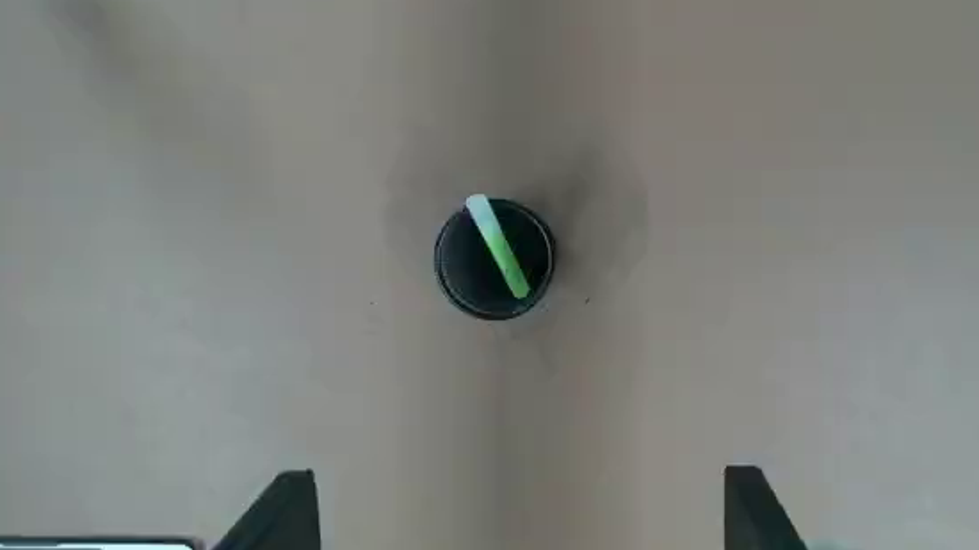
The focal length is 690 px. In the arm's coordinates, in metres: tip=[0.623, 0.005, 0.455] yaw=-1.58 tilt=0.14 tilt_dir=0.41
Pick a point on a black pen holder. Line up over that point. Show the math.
Black pen holder: pixel (469, 275)
Spot straight below the gripper: (586, 298)
Offset right in the image ~ -0.085 m
Offset up in the image ~ 0.025 m
Image right, in the arm's axes = (cos(yaw), sin(yaw)) = (cos(-1.58), sin(-1.58)) = (-0.009, -1.000)
Image up, in the arm's axes = (-sin(yaw), cos(yaw)) = (1.000, -0.009)
Move = offset right * image right + offset up * image up = -0.085 * (-0.009, -1.000) + 0.025 * (1.000, -0.009) = (0.026, 0.085) m
Target = tip + move = (0.623, 0.005) + (0.026, 0.085) = (0.649, 0.090) m
Distance to move = sqrt(0.026**2 + 0.085**2) = 0.089 m
Lined up already (within 0.02 m)? 0.089 >= 0.02, so no
